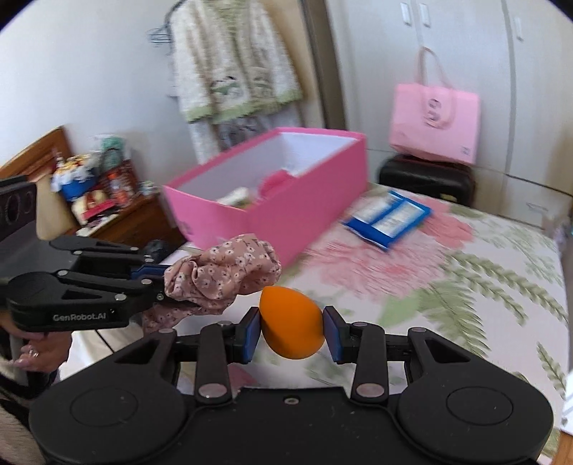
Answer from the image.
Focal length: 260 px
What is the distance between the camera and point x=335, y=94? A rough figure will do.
117cm
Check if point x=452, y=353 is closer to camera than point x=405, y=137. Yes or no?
Yes
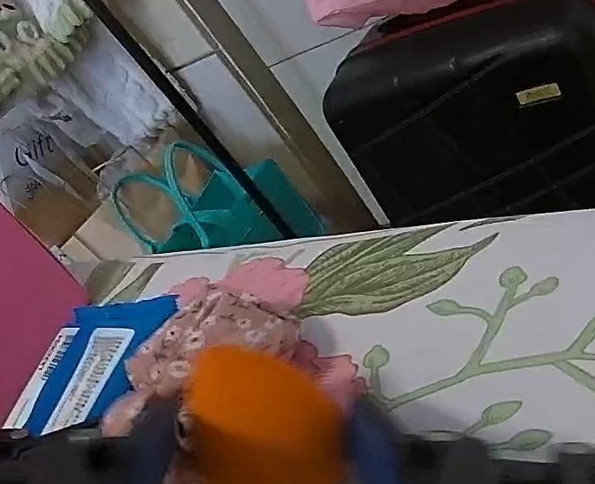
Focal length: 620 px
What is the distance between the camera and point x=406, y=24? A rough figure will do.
72cm
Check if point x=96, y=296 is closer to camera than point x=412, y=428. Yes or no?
No
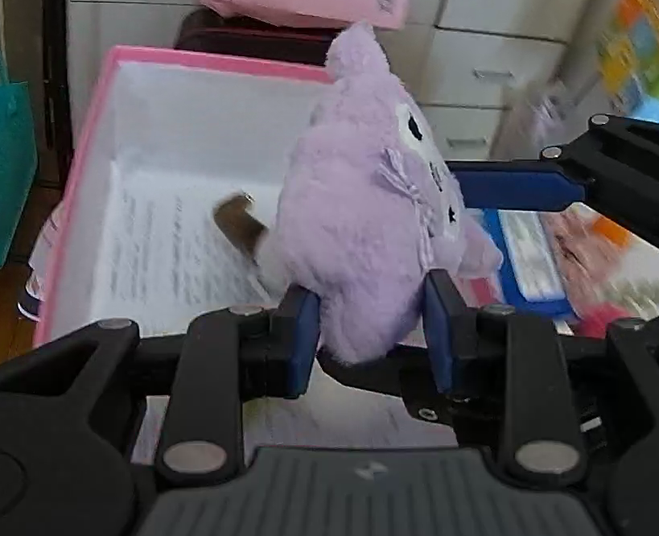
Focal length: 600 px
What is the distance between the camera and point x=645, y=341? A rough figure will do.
9cm
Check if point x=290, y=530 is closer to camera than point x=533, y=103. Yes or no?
Yes
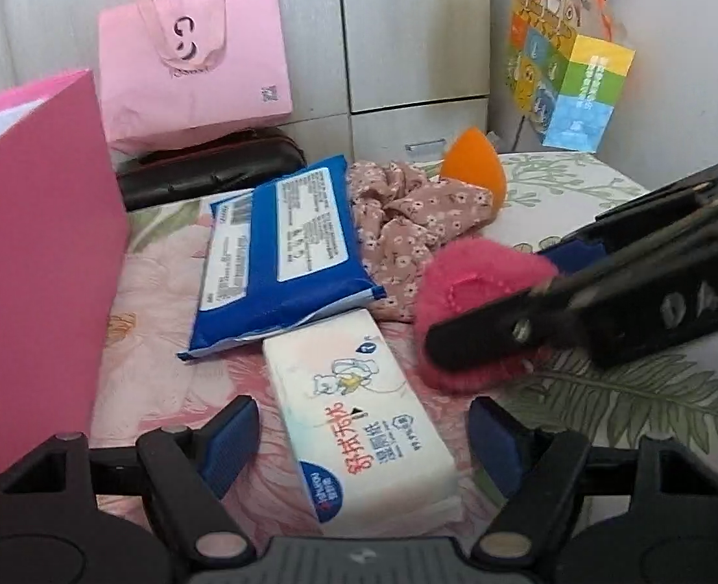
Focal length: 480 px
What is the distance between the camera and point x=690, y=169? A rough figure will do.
55cm
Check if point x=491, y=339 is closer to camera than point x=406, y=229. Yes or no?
Yes
